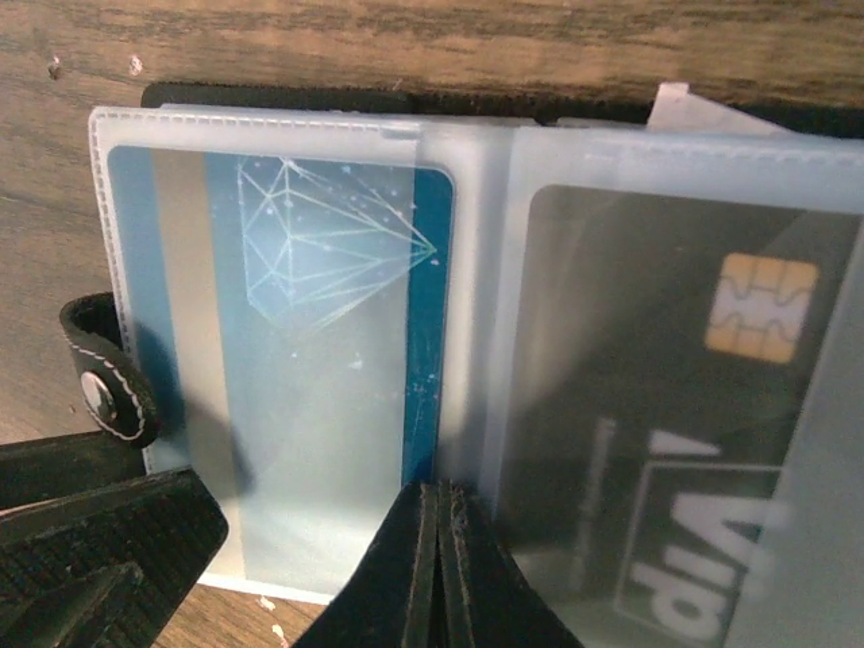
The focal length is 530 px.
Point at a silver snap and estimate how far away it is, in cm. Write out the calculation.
Location: (97, 394)
Edge pixels: (88, 371), (108, 422)
Apparent size = √((108 - 88)² + (422 - 371)²) = 55 px
Physical size ≈ 1.0 cm
Distance from the camera = focal length · physical size / apparent size = 530 · 1.0 / 55 = 9.6 cm
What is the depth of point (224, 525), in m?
0.094
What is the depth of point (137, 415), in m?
0.091
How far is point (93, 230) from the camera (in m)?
0.123
